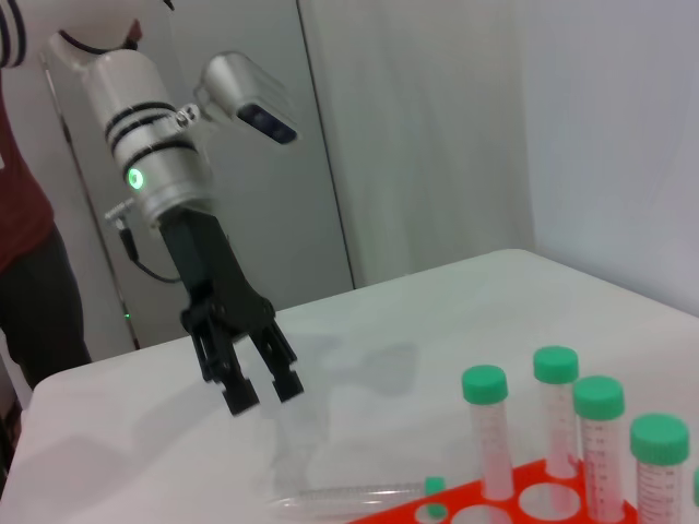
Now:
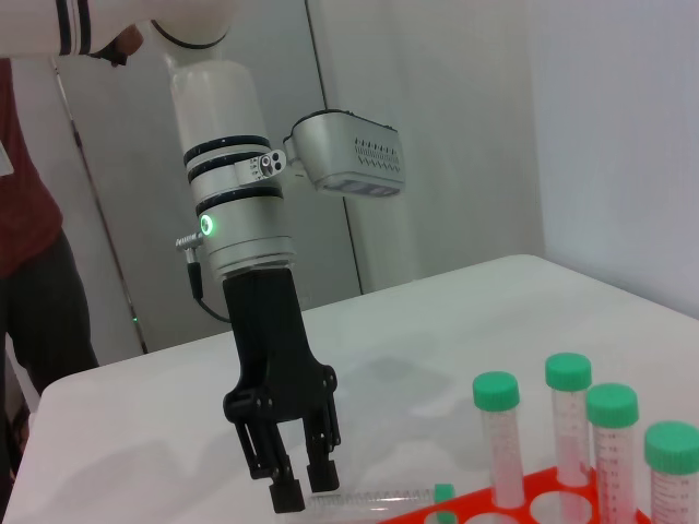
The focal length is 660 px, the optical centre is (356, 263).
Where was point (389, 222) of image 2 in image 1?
[381, 217]
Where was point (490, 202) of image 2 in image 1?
[482, 197]
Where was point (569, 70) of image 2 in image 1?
[559, 65]
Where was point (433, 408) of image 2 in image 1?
[423, 402]
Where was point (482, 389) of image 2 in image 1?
[470, 382]
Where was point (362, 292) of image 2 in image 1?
[353, 287]
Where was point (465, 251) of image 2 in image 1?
[457, 246]
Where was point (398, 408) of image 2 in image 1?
[389, 402]
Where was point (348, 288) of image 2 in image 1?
[340, 286]
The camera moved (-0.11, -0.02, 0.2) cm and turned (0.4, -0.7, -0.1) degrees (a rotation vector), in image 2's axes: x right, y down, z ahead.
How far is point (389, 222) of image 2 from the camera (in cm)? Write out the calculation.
Match in image 1: (381, 217)
Lens distortion: small
With the camera's turn undone = (381, 217) rotated by (-0.4, 0.7, 0.1) degrees = (389, 222)
Shift in x = 389 - 389 = 0 px, too small to triangulate
Estimated depth ≈ 166.4 cm
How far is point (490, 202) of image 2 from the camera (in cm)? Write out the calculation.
Match in image 1: (482, 197)
Lens distortion: small
With the camera's turn undone = (482, 197) rotated by (-0.4, 0.7, 0.1) degrees = (490, 202)
Shift in x = 490 - 490 = 0 px, too small to triangulate
Estimated depth ≈ 120.1 cm
